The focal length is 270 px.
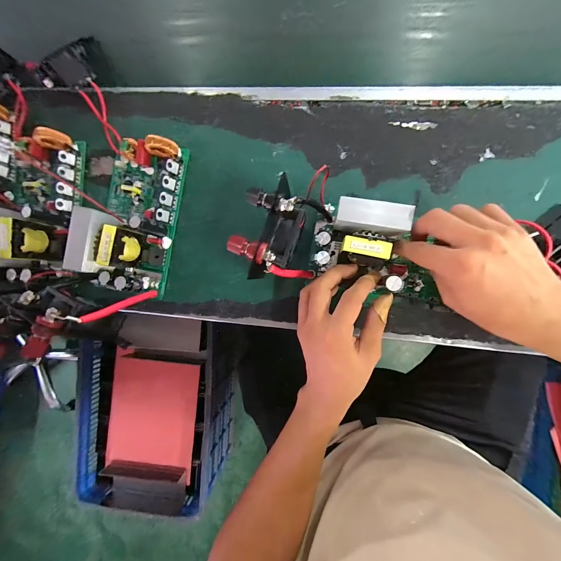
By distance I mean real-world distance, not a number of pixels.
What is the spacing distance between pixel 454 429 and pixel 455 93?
47.1 centimetres

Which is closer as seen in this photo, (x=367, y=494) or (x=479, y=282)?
(x=479, y=282)

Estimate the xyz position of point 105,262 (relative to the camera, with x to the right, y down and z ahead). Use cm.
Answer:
(-18.6, -1.9, 28.6)

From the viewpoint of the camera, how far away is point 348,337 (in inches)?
9.86

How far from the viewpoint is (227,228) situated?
328 mm

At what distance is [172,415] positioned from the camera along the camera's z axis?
3.377 feet

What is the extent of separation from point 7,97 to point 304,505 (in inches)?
24.99

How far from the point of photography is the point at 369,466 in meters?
0.322

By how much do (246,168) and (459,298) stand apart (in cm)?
26.0

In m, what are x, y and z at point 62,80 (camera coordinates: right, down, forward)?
(-0.261, -0.239, 0.323)

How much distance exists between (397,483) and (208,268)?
32.3 cm

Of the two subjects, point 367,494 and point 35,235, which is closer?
point 367,494

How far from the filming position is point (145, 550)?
46.76 inches

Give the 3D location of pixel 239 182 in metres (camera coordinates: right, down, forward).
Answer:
(-0.049, -0.118, 0.324)

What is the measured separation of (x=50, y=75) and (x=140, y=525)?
160.1cm

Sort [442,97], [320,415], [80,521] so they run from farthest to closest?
[80,521]
[442,97]
[320,415]

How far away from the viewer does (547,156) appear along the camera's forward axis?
0.287m

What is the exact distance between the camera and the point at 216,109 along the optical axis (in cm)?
33.3

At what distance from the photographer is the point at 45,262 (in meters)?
0.344

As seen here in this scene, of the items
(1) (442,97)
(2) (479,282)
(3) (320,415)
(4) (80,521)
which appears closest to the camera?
(2) (479,282)

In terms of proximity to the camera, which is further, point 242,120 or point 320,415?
point 242,120

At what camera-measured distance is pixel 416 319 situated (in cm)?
32.0

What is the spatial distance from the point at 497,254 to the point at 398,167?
152 mm
